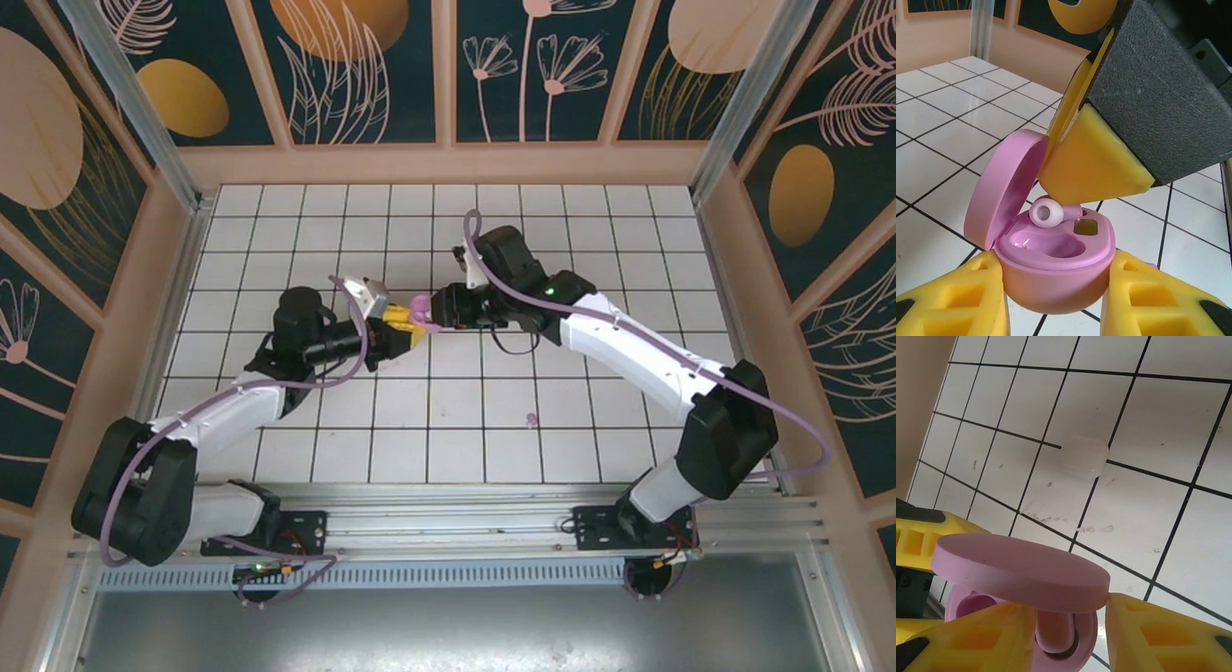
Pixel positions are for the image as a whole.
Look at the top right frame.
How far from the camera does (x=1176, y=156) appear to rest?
0.284ft

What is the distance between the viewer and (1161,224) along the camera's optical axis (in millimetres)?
424

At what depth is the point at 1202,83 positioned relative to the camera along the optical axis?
8.3 centimetres

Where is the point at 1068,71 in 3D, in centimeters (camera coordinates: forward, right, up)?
(74.3, 1.2, 25.7)

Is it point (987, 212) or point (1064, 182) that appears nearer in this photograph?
point (987, 212)

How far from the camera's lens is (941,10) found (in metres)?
0.627

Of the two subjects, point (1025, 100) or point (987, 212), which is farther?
point (1025, 100)

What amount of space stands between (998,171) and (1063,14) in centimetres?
71.3

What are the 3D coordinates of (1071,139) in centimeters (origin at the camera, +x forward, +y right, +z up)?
(8.9, 0.2, 0.9)

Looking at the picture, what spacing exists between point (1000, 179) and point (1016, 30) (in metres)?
0.771

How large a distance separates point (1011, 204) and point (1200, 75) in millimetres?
73

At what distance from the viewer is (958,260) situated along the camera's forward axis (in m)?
0.288

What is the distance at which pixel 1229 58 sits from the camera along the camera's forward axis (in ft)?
0.318

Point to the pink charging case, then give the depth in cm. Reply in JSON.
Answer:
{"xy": [1056, 262], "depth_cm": 7.6}

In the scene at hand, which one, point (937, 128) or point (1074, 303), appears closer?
point (1074, 303)

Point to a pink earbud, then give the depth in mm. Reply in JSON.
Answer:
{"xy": [1048, 212], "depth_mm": 101}

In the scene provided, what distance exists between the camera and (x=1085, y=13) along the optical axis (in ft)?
2.178

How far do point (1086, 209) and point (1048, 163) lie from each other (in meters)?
0.026

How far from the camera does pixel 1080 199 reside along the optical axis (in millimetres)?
102
